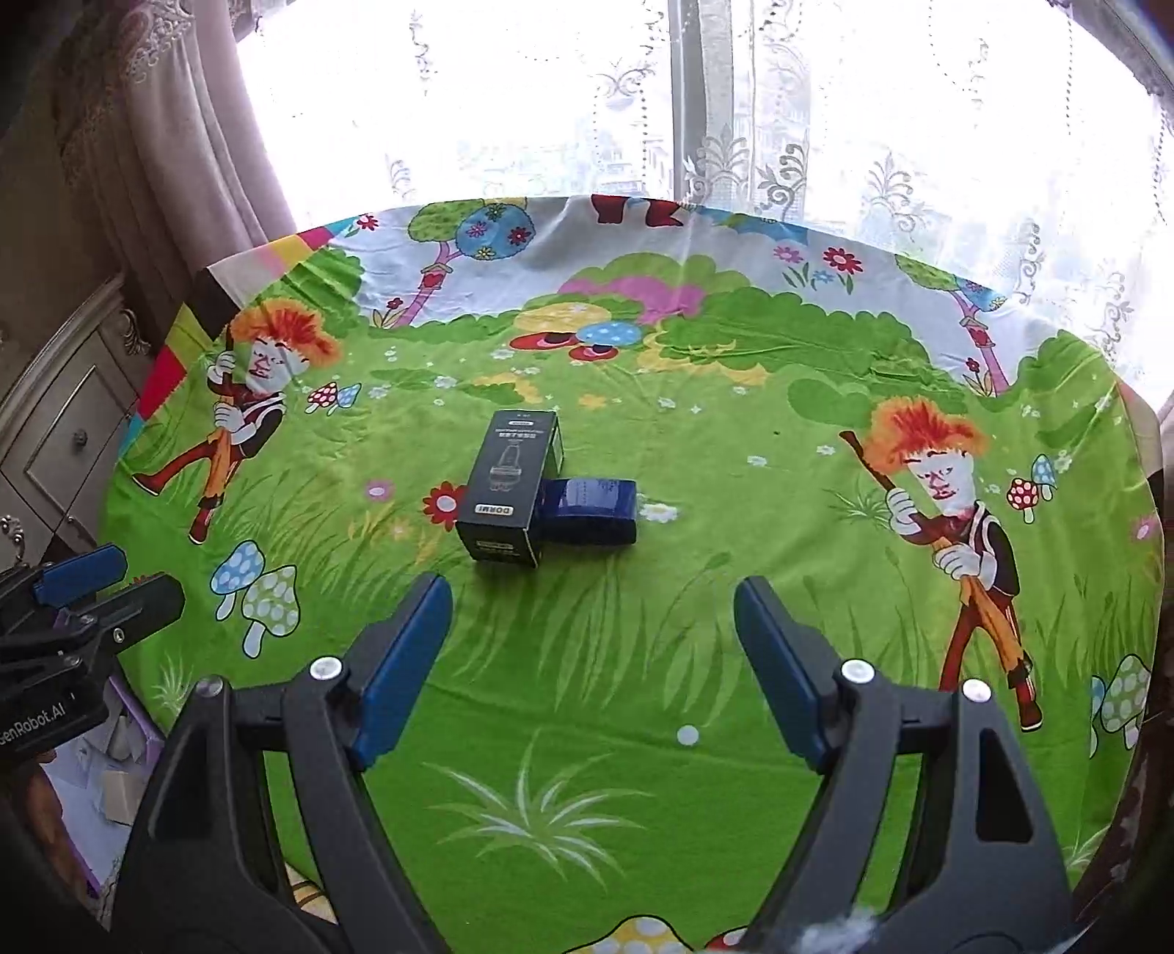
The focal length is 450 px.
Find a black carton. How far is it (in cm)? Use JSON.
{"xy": [511, 492], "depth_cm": 22.4}
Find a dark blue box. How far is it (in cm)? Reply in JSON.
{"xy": [591, 511], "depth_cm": 22.9}
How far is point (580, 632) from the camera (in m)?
0.211
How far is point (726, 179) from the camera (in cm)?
42.2
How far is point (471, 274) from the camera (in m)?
0.462
